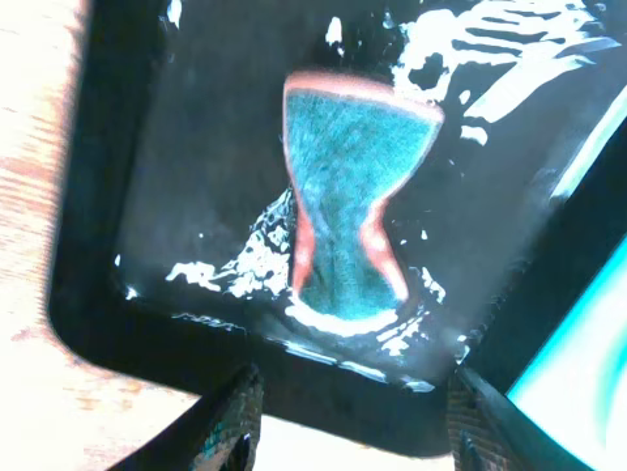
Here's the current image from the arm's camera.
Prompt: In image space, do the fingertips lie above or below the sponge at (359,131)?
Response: Below

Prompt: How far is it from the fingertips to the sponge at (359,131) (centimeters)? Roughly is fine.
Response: Approx. 8 cm

